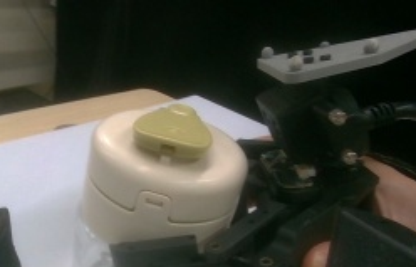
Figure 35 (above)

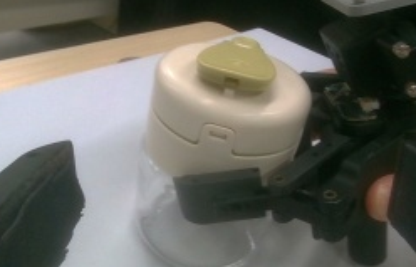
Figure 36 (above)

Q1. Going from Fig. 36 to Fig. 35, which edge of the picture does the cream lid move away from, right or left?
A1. right

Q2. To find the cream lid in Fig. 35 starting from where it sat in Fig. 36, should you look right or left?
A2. left

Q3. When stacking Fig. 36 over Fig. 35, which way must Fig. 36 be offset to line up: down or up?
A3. down

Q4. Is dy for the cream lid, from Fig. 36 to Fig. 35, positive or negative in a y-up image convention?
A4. negative

